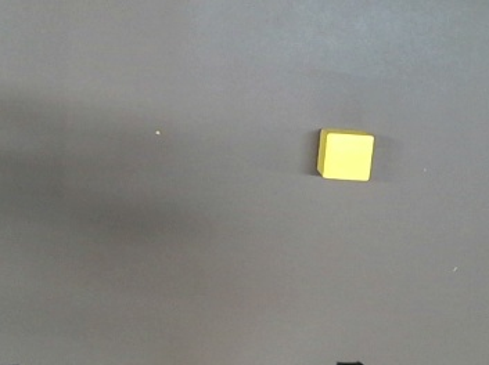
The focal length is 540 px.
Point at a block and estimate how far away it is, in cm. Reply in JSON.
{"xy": [345, 152], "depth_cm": 57.4}
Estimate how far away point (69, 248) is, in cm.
66.2
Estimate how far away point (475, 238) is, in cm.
63.2
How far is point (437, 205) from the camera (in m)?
0.63
